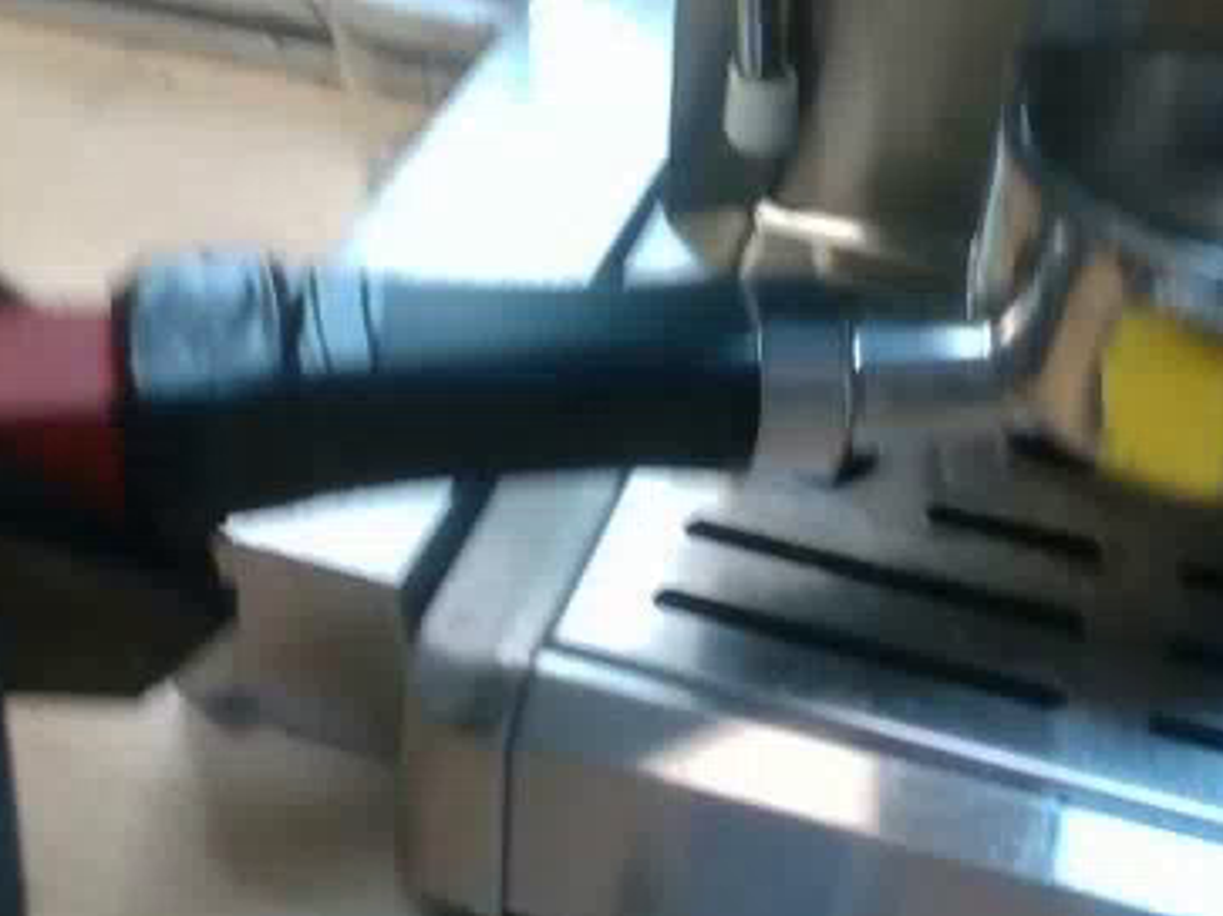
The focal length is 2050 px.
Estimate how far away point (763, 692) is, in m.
0.311
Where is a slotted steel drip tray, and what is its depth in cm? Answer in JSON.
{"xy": [982, 725], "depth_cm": 30.7}
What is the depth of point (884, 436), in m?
0.251
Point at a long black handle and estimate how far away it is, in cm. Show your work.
Pixel: (281, 382)
Opposite edges: (129, 395), (757, 334)
Apparent span = sqrt((757 - 129)^2 + (395 - 334)^2) = 631 px
Physical span: about 7.0 cm
Depth = focal length * physical span / apparent span = 2050 * 7.0 / 631 = 22.7 cm
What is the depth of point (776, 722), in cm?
30.7
